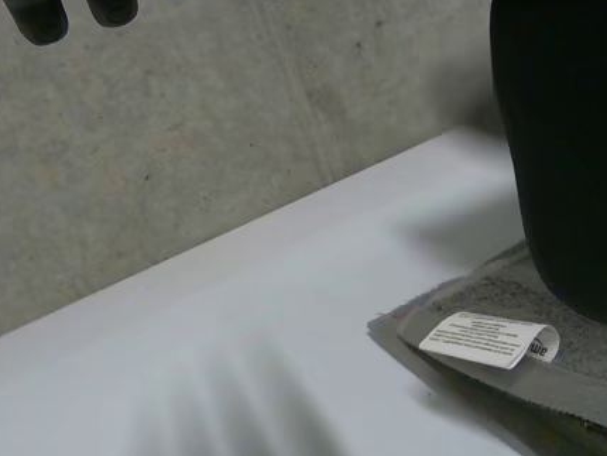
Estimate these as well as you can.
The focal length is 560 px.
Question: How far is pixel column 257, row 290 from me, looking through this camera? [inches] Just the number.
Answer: 20.7

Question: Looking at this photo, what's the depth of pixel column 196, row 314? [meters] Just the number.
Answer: 0.519

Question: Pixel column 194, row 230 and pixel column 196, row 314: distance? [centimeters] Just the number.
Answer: 17.6

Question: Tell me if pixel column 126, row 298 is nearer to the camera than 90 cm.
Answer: yes

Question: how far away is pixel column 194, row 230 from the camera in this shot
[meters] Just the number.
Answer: 0.673

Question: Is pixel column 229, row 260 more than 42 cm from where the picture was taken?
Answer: yes

